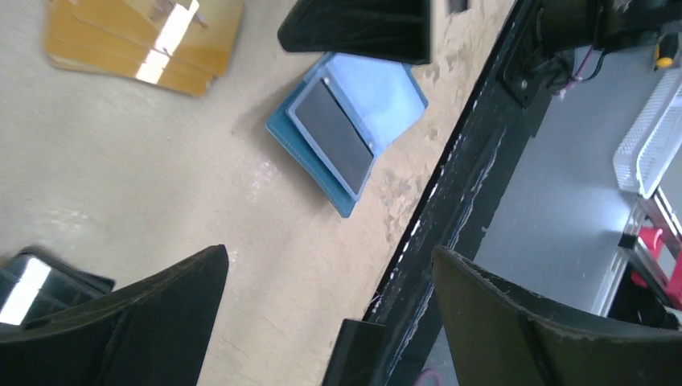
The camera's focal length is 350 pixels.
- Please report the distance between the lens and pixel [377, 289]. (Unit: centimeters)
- 36.4 centimeters.
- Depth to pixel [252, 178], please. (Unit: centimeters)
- Looks like 27.4 centimeters.
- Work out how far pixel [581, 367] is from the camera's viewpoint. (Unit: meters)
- Around 0.056 meters.
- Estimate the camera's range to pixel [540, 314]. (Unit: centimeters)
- Estimated at 7.6 centimeters.
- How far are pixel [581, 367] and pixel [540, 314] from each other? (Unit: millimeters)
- Around 21 millimeters, point to point.
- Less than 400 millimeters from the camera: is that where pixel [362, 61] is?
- yep
